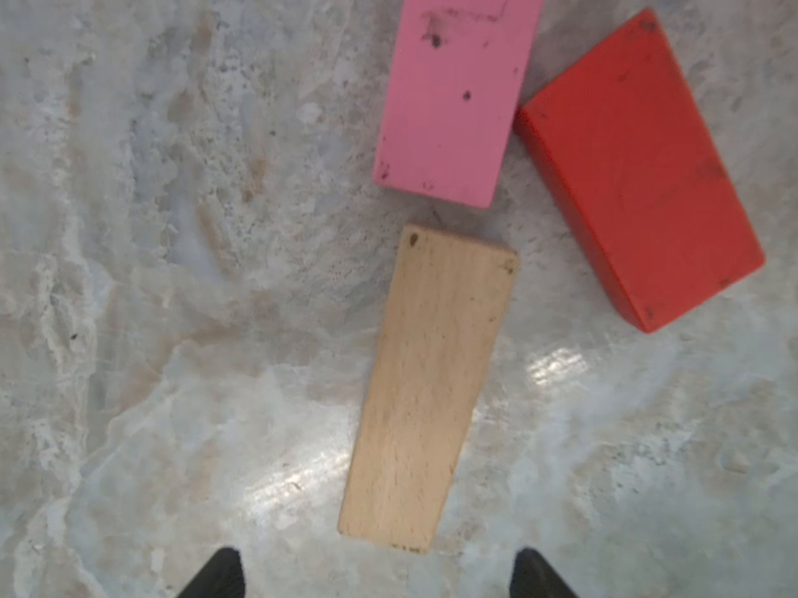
If the box drawn around the wood block @ (x=428, y=388) is expanded until it covers the red block @ (x=638, y=167) too, which vertical edge of the box stays where it was, the left or right one?
=> Left
If the camera were pointing due north, would the pink block @ (x=462, y=69) be west or east of the red block @ (x=638, y=167)?
=> West
